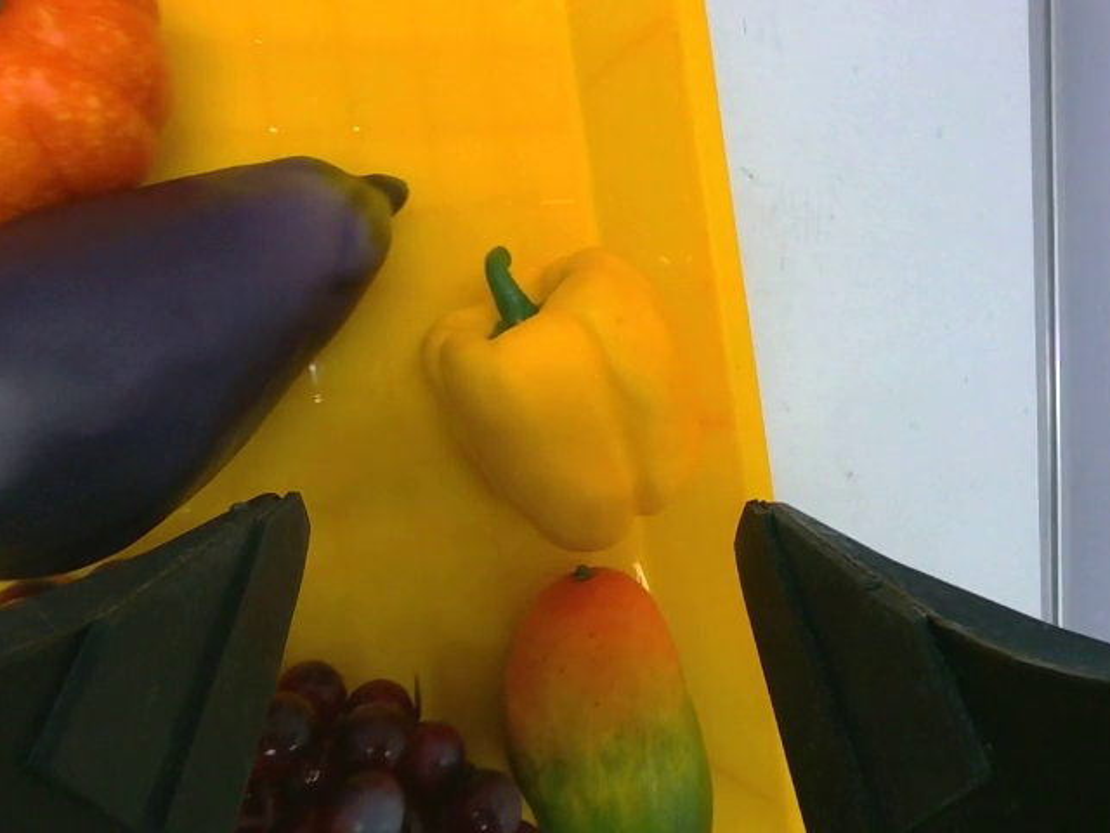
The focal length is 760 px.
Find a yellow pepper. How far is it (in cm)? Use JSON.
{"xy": [557, 377], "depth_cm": 19.8}
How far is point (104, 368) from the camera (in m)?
0.153
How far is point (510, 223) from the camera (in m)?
0.261
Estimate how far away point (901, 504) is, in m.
0.339
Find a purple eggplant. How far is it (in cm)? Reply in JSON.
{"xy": [51, 377], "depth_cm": 14.8}
